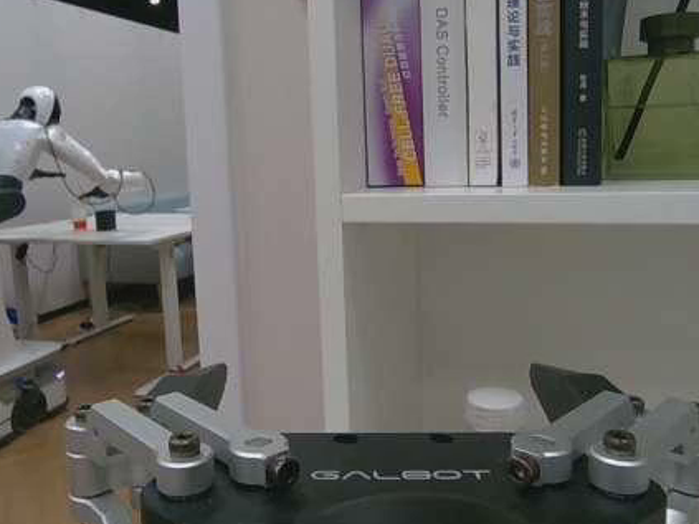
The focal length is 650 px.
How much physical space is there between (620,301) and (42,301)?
419.1cm

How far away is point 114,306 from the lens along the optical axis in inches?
182.97

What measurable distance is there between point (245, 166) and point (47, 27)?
174.35 inches

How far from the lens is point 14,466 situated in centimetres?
238.9

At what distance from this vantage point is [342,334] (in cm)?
43.9

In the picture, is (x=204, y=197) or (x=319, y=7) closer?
(x=319, y=7)

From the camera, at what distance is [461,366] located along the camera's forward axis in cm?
67.2

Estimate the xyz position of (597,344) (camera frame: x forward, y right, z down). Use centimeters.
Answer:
(62.8, 23.8, 7.9)

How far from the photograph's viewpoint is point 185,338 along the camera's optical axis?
3.73 m

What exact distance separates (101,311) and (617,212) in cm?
406.2

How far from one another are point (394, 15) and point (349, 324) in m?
0.22

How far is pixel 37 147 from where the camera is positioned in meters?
2.70

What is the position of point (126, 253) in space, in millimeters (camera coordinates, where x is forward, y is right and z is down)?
(4702, -1627, -64)

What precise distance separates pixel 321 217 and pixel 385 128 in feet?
0.29

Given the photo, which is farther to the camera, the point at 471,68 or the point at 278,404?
the point at 278,404

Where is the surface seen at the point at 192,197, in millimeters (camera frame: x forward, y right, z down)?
(732, -179, -74)

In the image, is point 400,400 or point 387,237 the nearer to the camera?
point 387,237

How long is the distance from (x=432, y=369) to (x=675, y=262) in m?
0.26

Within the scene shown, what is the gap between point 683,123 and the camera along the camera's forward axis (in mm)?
453

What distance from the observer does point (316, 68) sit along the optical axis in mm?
412

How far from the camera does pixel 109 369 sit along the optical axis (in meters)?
3.39

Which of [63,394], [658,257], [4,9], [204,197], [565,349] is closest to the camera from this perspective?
[658,257]

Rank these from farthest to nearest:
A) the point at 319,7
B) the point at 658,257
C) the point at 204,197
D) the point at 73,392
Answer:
1. the point at 73,392
2. the point at 204,197
3. the point at 658,257
4. the point at 319,7
